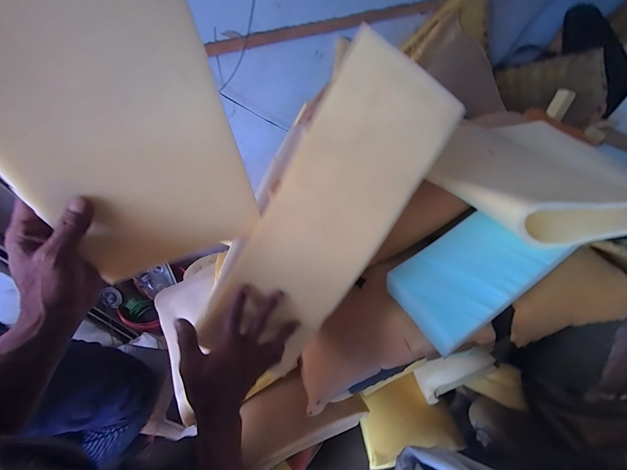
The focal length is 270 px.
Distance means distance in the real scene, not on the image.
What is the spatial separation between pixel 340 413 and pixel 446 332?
31.1cm

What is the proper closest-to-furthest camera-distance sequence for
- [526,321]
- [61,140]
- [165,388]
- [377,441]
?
[61,140] → [526,321] → [377,441] → [165,388]

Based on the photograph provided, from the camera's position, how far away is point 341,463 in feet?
2.252

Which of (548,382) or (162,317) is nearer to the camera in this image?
(548,382)

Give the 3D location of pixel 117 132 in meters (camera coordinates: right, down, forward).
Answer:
(-0.178, -0.093, 0.249)

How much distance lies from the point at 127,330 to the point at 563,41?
280.3 cm

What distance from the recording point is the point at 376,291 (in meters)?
0.637

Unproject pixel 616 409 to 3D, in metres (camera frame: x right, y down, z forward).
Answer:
(0.542, 0.312, 0.490)

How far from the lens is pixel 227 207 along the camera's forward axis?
37.8 centimetres

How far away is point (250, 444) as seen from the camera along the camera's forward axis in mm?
549

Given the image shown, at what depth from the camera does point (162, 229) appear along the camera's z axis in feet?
1.123

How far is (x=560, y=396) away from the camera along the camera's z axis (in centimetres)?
57.8

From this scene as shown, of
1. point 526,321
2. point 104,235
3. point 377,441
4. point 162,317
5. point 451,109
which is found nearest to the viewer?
point 104,235

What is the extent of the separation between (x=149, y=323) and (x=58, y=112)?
1.108m

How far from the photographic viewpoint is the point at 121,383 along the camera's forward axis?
2.806 feet

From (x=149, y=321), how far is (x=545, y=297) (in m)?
1.293

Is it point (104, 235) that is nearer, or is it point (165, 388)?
point (104, 235)

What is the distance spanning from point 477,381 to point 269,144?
41.75 inches

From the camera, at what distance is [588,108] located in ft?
4.363

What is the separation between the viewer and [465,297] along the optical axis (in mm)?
480

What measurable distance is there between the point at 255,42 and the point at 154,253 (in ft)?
2.597

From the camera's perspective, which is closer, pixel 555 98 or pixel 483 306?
pixel 483 306

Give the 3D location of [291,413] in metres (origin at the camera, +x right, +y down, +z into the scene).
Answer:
(-0.049, 0.388, 0.595)
